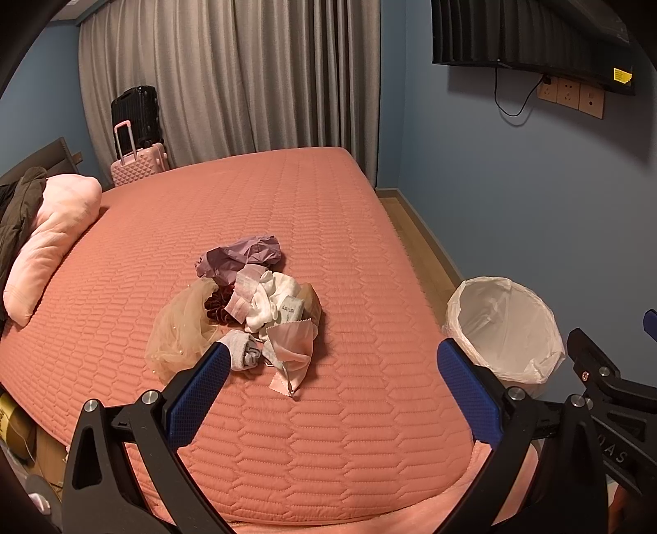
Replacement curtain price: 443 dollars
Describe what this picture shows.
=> A bedroom with blue walls and grey curtains is seen past a gripper's dark jaws, with a small pile of crumpled items on a quilted bed, suitcases in the far corner and a lined bin to the right.
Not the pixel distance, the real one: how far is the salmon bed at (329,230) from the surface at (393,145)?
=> about 1397 mm
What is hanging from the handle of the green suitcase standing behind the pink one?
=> The suitcase behind the pink one is black, not green, and nothing can be seen hanging from its handle.
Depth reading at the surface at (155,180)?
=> about 1082 mm
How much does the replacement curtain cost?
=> 443 dollars
